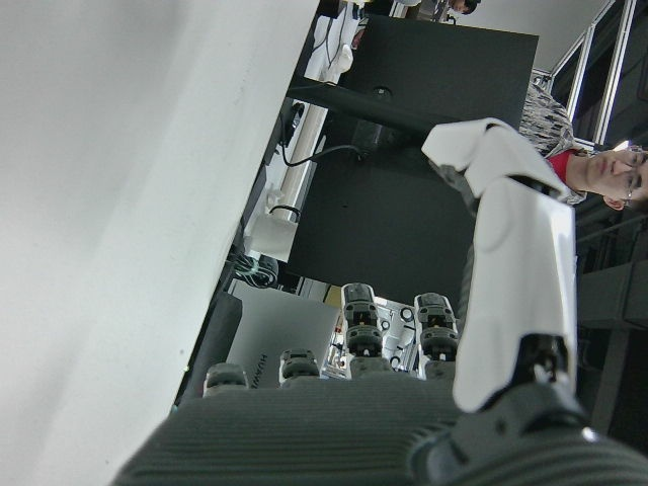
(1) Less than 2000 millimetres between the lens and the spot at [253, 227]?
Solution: Yes.
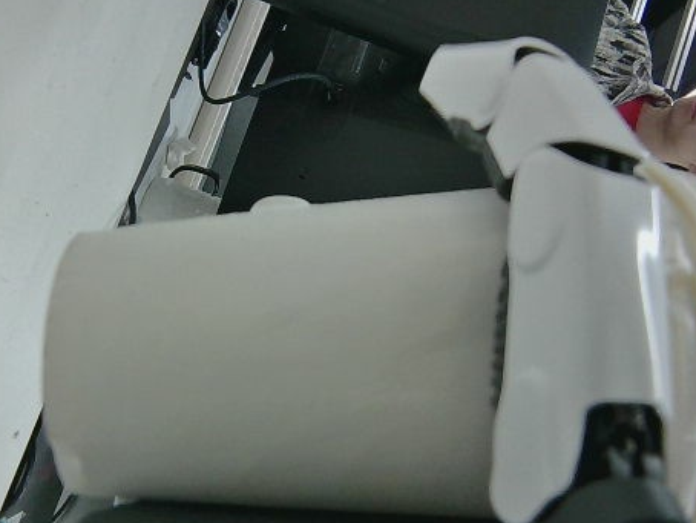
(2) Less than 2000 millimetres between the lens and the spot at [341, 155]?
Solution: Yes.
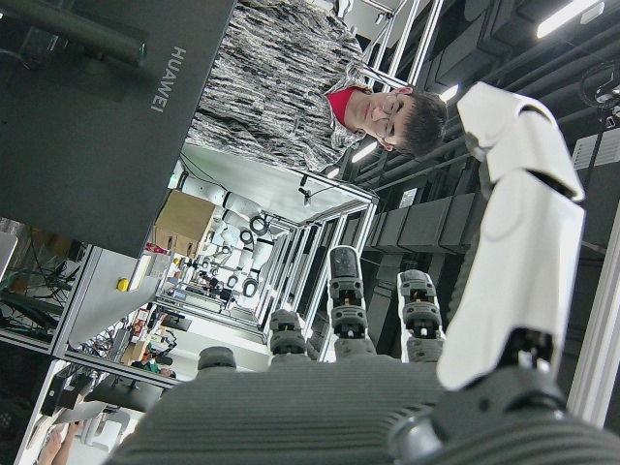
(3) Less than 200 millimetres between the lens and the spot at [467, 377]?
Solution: Yes.
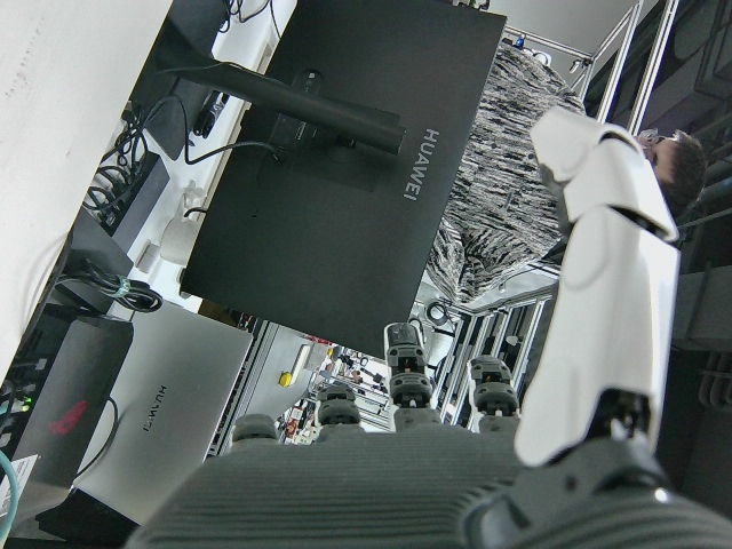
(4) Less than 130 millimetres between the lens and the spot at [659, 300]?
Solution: Yes.
